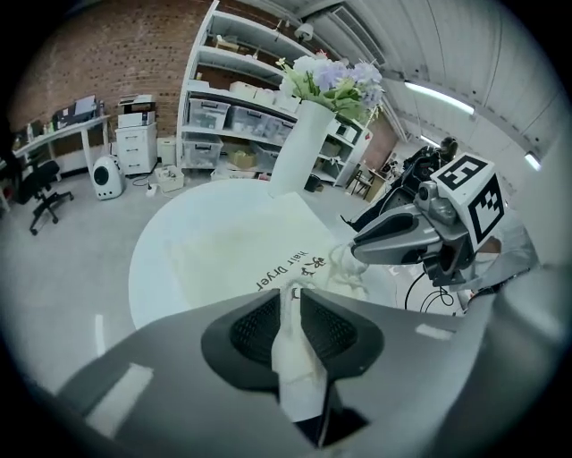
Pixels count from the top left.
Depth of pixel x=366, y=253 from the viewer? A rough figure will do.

Around 152 mm.

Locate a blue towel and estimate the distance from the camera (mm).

Not in frame.

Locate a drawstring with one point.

x=290, y=335

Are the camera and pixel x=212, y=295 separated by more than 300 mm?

Nope.

